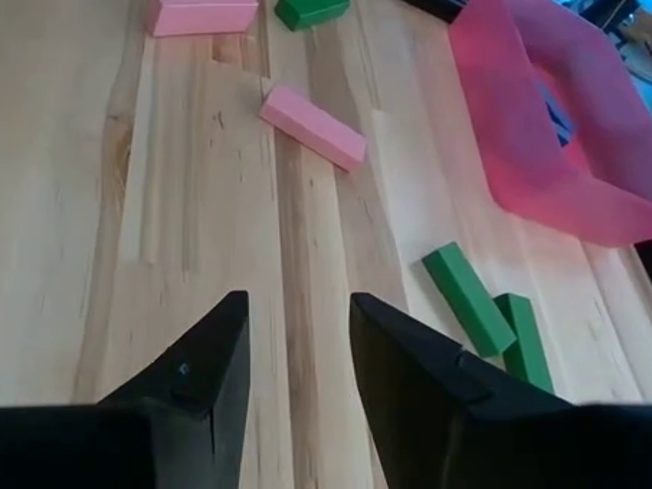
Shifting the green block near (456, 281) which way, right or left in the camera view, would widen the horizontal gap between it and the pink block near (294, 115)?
right

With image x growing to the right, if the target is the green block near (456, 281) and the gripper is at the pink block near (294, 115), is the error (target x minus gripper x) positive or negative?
positive

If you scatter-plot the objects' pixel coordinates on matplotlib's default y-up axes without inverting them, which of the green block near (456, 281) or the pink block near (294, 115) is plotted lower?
the pink block

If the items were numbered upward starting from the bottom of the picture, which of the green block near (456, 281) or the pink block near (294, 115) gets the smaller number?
the green block

